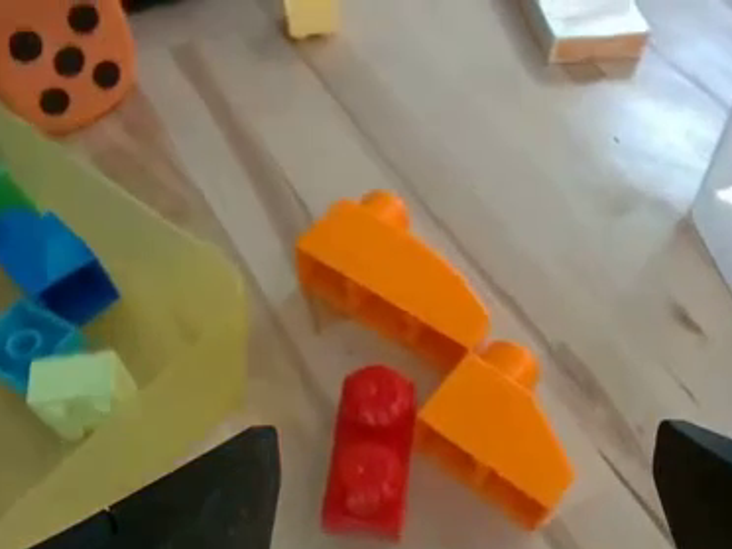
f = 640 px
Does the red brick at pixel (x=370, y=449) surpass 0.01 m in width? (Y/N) Y.
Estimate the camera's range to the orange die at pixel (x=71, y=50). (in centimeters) About 33.1 cm.
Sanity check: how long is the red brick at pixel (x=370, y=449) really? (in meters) About 0.063 m.
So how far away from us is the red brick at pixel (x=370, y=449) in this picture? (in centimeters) About 23.6 cm.
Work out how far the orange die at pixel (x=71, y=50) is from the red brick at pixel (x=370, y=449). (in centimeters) About 26.9 cm.
